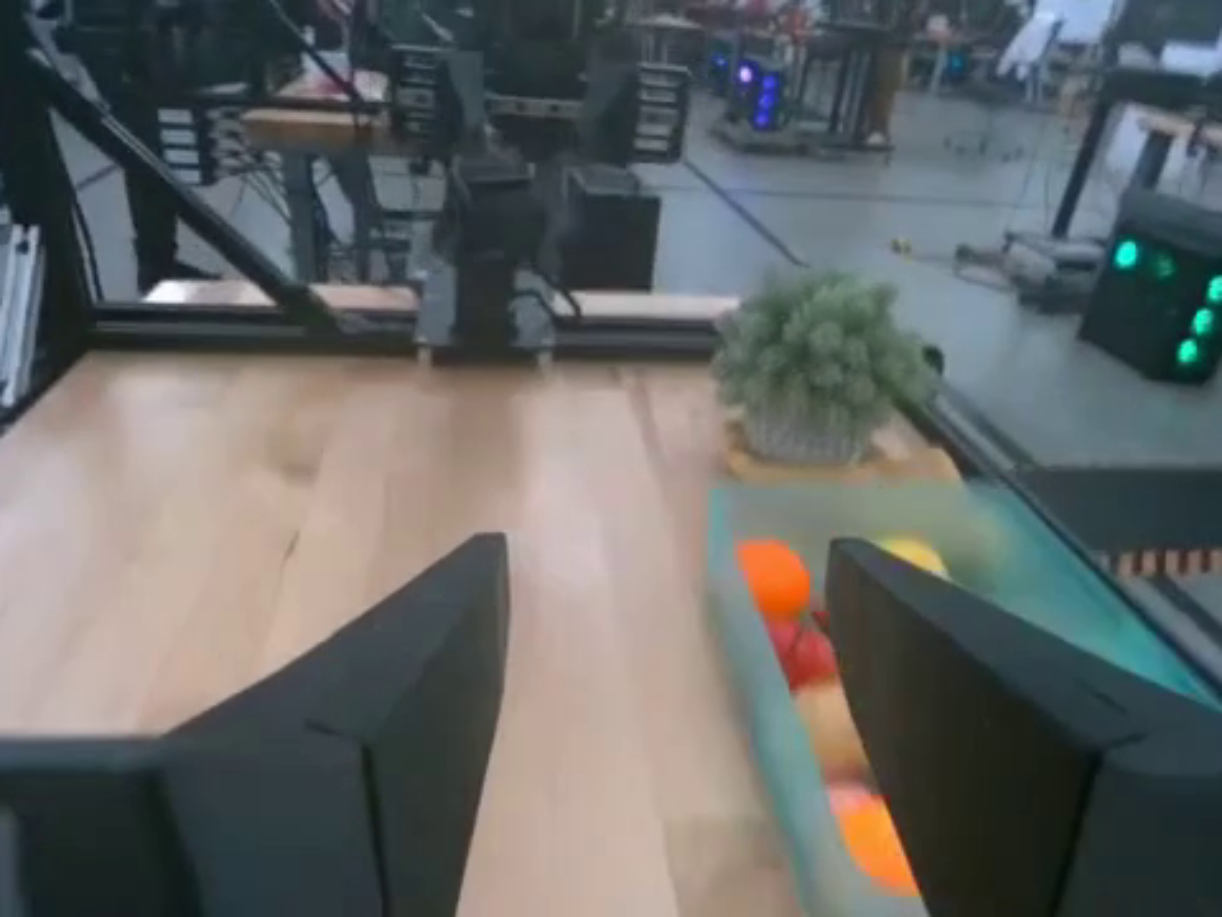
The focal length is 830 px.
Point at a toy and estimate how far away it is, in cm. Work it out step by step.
Position in the image: (821, 699)
Endpoints: (814, 685), (848, 778)
Span in pixels = √((848 - 814)² + (778 - 685)²) = 99 px
Real span ≈ 4.3 cm
Distance = focal length × real span / span in pixels = 830 × 4.3 / 99 = 36.1 cm
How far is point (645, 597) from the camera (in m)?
0.491
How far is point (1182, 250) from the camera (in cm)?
322.8
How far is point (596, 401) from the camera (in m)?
0.717
